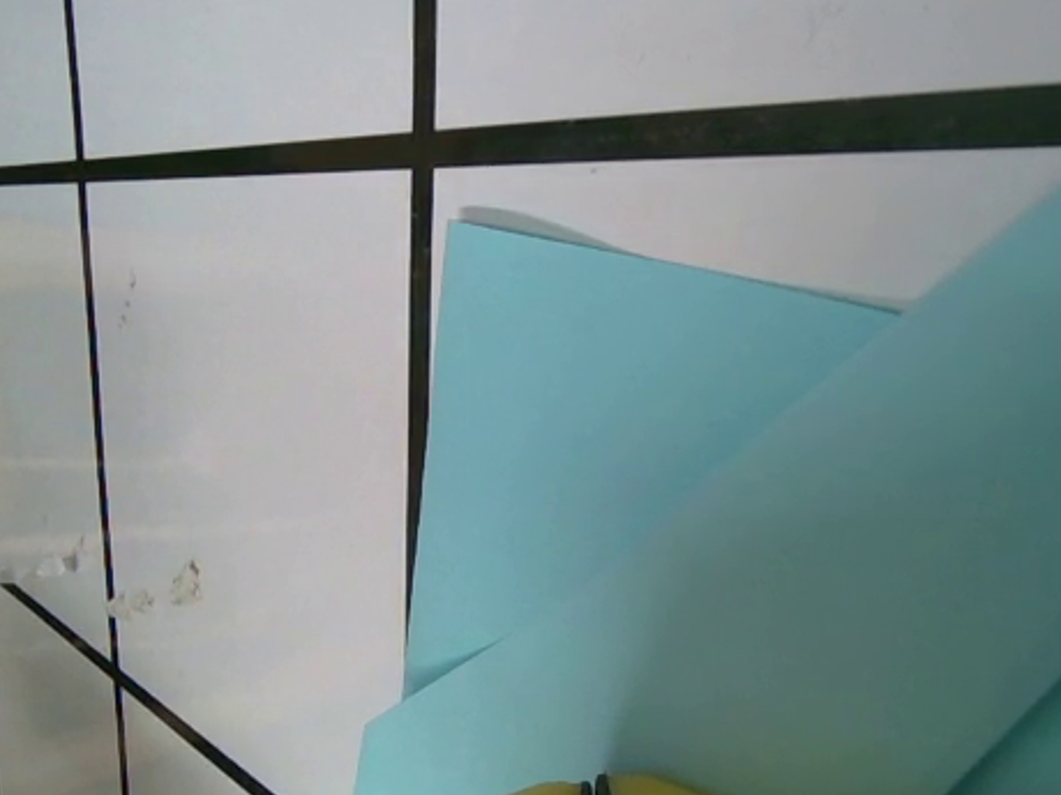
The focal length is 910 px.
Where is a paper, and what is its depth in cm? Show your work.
Pixel: (879, 584)
Edges: (710, 475), (951, 784)
Apparent span = √((951 − 710)² + (784 − 475)²) = 392 px
Physical span ≈ 3.1 cm
Distance = focal length × physical span / apparent span = 910 × 3.1 / 392 = 7.2 cm
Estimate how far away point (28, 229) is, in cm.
18.7
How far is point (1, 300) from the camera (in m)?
0.20
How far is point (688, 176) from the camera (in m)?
0.08
